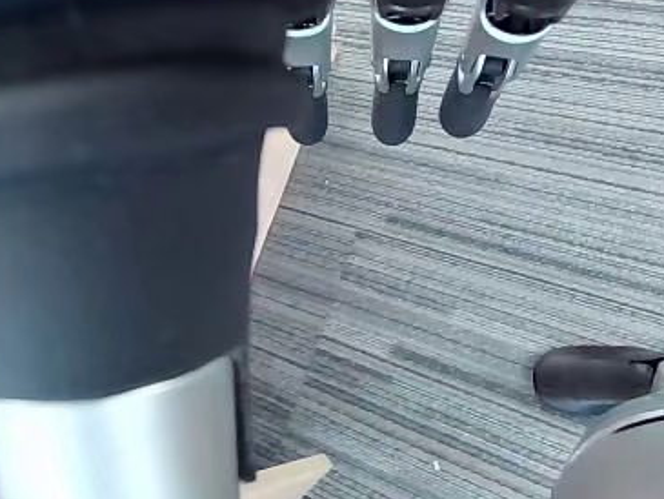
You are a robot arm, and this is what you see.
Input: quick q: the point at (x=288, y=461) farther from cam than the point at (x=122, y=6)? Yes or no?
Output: Yes
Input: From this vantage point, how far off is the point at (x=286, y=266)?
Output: Close to 70.0 cm.
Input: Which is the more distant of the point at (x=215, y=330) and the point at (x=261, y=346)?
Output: The point at (x=261, y=346) sits farther back.
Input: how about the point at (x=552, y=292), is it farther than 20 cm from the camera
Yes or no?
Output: Yes
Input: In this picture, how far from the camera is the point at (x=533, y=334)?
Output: It's about 58.3 cm away.
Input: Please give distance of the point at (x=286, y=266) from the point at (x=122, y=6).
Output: About 65.9 cm apart.
